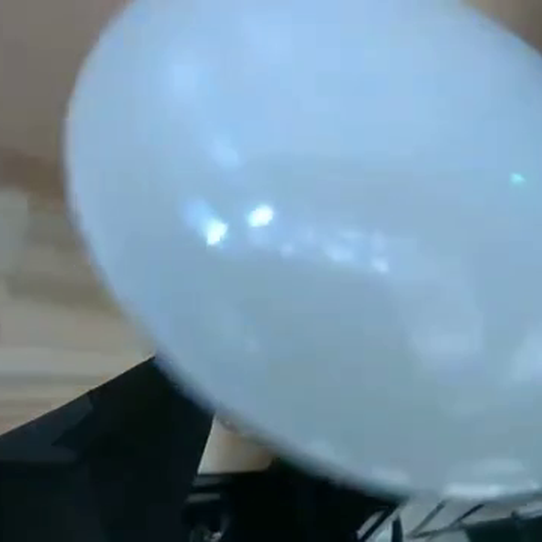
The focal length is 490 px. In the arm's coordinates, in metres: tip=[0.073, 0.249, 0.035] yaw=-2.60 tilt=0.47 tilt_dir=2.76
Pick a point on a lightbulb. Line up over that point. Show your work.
Lightbulb: at (371, 241)
Where the gripper would land: (325, 223)
Gap right in the picture ~ -0.013 m (as if seen from straight overhead; perspective puts the point's pixel right of the landing spot)
Gap up in the picture ~ 0.050 m (as if seen from straight overhead; perspective puts the point's pixel below the landing spot)
Picture right, in the arm's axes = (cos(yaw), sin(yaw)) = (cos(-2.60), sin(-2.60)) = (-0.857, -0.516)
Picture up, in the arm's axes = (-sin(yaw), cos(yaw)) = (0.516, -0.857)
Move = gap right * picture right + gap up * picture up = -0.013 * (-0.857, -0.516) + 0.050 * (0.516, -0.857) = (0.037, -0.036) m
Goal = tip + move = (0.073, 0.249) + (0.037, -0.036) = (0.110, 0.213) m
Length of the move = sqrt(0.037**2 + (-0.036)**2) = 0.052 m
Lined up to begin with (within 0.02 m)? 0.052 >= 0.02, so no
